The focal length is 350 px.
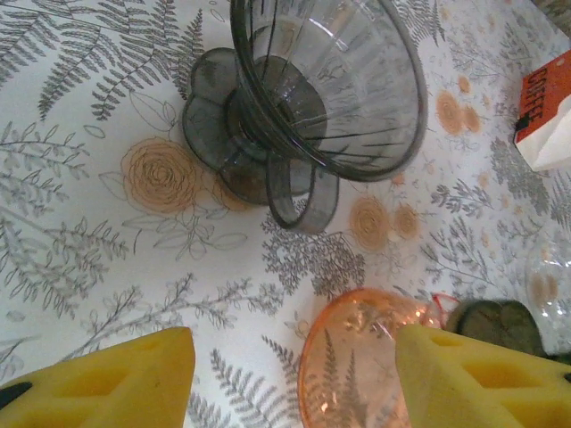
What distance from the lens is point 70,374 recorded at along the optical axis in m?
0.067

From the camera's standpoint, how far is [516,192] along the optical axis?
0.398m

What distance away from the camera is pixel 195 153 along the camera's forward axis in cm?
17.8

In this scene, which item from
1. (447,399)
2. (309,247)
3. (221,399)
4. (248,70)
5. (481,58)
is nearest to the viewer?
(447,399)

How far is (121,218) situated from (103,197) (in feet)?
0.041

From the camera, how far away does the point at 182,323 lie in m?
0.169

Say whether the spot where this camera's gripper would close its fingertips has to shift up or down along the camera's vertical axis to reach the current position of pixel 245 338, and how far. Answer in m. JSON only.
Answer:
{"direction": "down", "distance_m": 0.032}

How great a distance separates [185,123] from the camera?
17.6cm

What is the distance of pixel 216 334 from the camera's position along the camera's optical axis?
0.177 metres

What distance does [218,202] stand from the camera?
190mm

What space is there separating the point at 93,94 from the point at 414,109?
0.510ft

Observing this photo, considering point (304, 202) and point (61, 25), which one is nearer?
point (61, 25)

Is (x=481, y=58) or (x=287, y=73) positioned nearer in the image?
(x=287, y=73)

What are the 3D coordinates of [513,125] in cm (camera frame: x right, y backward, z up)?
(27.9, -42.7, 11.1)

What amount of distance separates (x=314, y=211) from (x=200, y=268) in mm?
76

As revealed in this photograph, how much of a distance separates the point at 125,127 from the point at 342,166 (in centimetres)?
11.0

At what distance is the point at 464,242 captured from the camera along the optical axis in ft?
1.048

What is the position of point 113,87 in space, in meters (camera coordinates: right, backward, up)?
(-0.086, -0.169, 0.062)

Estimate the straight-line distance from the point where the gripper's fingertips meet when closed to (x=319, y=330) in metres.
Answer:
0.120

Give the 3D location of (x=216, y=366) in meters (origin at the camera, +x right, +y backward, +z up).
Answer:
(-0.036, -0.174, -0.077)

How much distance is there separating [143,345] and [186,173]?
11.7 centimetres

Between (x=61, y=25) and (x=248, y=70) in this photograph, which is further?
(x=61, y=25)

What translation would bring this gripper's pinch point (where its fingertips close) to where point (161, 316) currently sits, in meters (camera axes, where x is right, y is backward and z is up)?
(-0.062, -0.070, -0.014)

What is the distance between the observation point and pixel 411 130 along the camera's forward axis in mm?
167

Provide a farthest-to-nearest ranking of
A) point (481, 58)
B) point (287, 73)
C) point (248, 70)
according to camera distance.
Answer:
point (481, 58) → point (287, 73) → point (248, 70)

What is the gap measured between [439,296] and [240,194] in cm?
19.5

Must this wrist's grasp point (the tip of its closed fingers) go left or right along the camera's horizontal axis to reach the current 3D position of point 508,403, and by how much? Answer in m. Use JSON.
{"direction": "right", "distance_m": 0.035}
